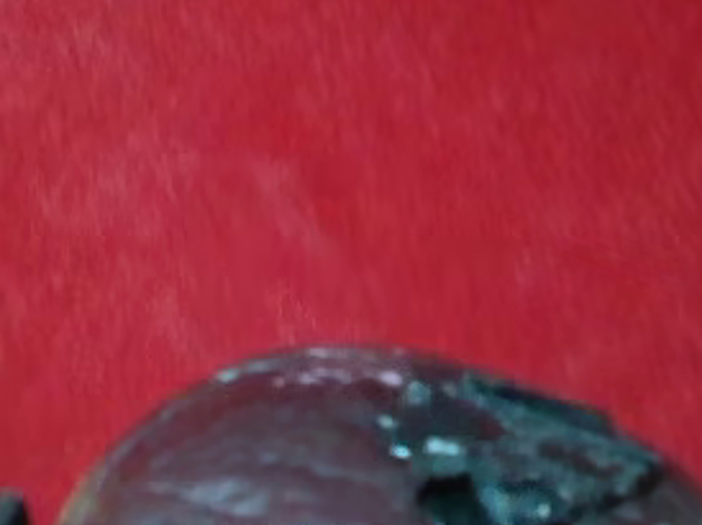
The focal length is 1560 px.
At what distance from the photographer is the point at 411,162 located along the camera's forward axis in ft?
1.020

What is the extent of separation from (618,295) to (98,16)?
4.69 inches

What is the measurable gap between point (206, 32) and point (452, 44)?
0.164ft

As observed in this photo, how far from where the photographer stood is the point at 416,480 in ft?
0.326

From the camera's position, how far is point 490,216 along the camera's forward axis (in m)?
0.309

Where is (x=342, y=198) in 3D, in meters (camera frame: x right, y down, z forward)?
(-0.002, -0.013, 0.313)

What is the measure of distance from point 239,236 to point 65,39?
0.054 metres

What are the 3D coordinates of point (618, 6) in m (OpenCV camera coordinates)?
(0.053, -0.050, 0.305)

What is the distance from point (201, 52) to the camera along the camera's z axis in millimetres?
315

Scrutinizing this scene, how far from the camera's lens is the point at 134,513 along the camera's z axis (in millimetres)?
104

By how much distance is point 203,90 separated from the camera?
31.5cm

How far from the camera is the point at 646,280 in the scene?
30.6cm

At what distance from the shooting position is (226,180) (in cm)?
31.5

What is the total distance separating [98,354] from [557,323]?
9.3 centimetres

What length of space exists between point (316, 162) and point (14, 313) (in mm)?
70

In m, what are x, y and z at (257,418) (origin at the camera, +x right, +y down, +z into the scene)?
(-0.006, 0.011, 0.106)

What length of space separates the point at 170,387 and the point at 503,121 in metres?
0.086

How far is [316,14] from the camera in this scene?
312 mm
